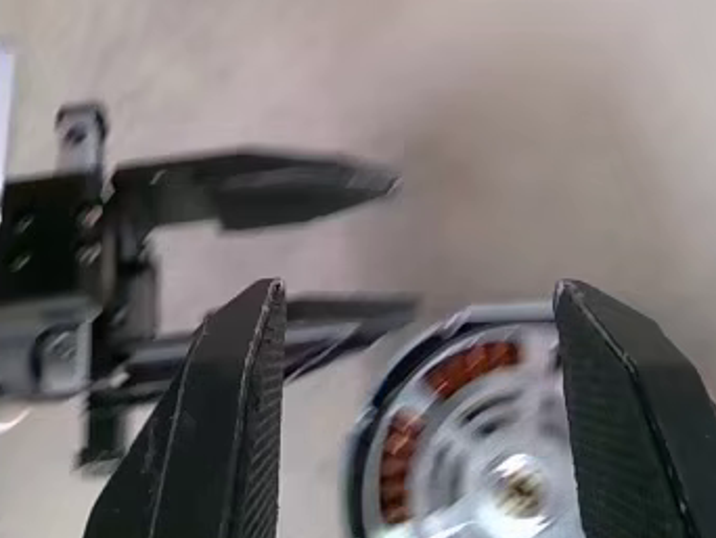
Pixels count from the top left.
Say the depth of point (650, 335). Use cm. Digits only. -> 8.7
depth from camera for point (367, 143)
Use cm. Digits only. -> 26.4
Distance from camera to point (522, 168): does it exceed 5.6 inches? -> Yes
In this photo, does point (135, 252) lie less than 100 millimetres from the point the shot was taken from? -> No
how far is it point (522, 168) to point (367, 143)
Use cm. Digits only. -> 5.1
